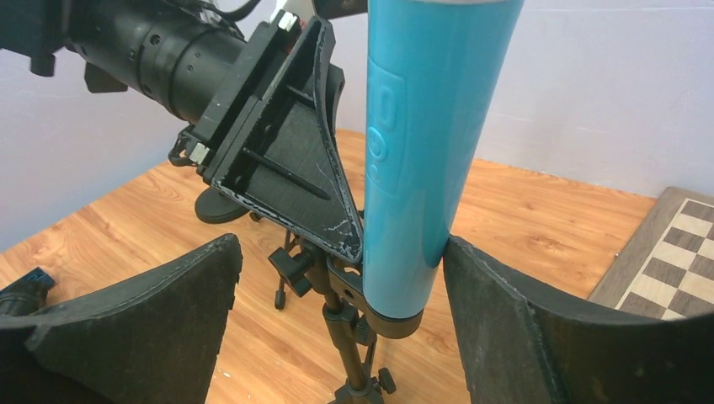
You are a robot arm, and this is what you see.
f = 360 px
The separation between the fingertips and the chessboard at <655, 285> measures 38 cm.
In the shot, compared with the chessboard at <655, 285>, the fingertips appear higher.
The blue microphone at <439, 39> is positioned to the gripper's right.
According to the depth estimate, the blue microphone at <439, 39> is 7 cm from the camera.
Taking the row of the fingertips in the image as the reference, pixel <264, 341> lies below it.
